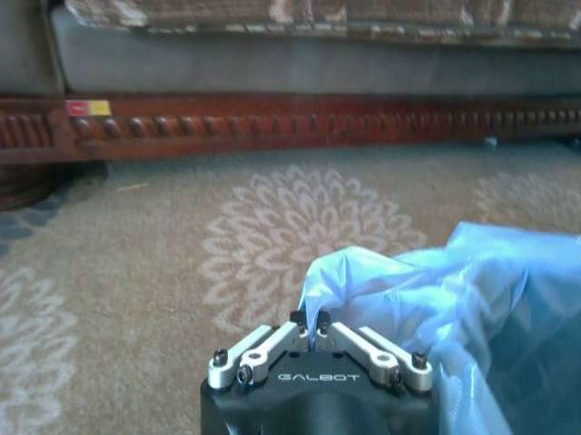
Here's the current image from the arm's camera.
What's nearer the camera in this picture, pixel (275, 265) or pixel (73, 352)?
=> pixel (73, 352)
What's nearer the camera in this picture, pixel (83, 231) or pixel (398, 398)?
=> pixel (398, 398)
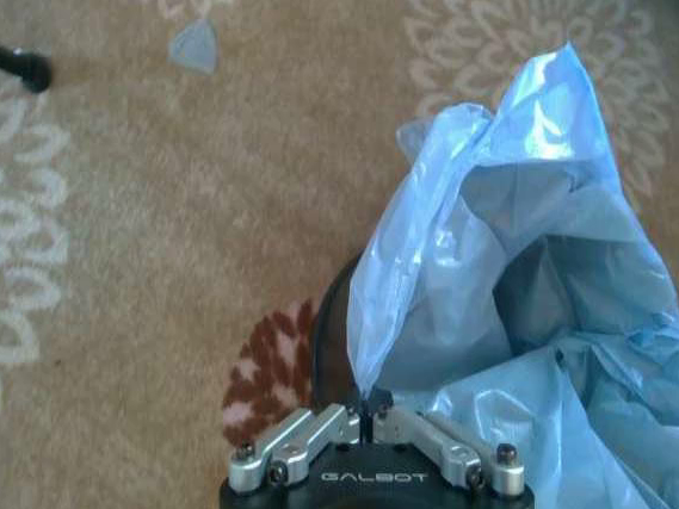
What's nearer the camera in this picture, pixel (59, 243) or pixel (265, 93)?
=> pixel (59, 243)
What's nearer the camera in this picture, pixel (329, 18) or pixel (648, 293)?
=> pixel (648, 293)
